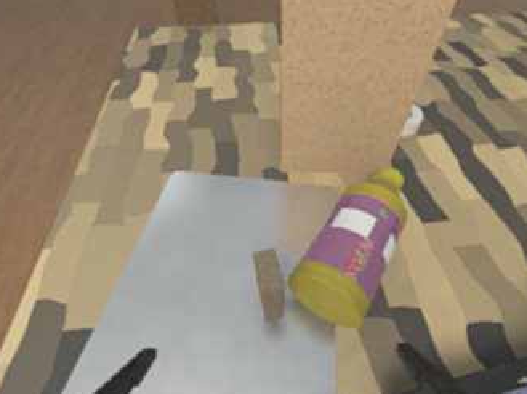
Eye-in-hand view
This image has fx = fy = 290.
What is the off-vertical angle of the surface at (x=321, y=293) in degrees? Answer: 0 degrees
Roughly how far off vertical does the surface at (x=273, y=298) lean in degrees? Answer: 0 degrees
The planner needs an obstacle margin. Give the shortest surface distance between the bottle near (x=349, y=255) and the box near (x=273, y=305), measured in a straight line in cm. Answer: 0.7 centimetres
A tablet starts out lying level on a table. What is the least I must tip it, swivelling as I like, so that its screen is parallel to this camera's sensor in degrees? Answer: 39 degrees
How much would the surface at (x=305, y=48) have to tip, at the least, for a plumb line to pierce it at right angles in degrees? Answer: 90 degrees
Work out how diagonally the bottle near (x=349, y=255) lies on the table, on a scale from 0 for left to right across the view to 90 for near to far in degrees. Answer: 56 degrees
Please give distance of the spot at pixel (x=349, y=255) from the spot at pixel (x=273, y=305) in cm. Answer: 7.0 centimetres
